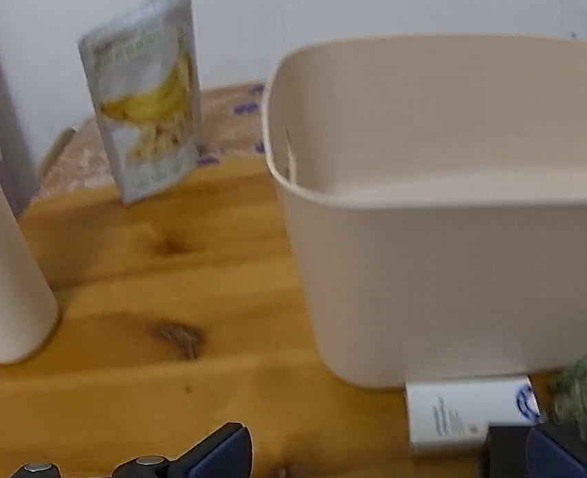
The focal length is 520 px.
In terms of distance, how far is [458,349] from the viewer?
0.675 feet

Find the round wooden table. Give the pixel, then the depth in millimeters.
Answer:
(130, 298), 330 millimeters

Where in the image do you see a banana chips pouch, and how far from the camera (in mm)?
[147, 94], 392 mm

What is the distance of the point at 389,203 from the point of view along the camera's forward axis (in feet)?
0.520

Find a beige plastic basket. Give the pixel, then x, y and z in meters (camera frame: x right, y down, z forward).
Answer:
(529, 263), at (0.084, 0.008, 0.170)

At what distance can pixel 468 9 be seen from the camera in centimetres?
56.2

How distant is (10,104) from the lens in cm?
60.6

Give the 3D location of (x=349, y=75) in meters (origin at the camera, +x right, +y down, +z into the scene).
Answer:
(0.034, -0.109, 0.329)

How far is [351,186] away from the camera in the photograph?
372mm

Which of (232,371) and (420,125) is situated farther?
(420,125)

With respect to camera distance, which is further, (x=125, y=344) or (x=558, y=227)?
(x=125, y=344)

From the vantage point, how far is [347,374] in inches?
9.15

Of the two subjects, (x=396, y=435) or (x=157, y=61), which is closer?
(x=396, y=435)

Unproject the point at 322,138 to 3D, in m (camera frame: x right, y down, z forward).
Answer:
(0.018, -0.069, 0.349)

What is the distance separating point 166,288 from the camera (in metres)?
0.333

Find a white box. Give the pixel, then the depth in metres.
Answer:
(460,419), 0.208 metres

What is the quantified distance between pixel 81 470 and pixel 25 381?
0.277 ft

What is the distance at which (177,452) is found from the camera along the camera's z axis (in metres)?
0.233

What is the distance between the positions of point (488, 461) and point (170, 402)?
0.163 meters

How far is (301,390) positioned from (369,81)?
0.204 metres

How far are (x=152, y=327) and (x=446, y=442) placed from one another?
0.613 feet
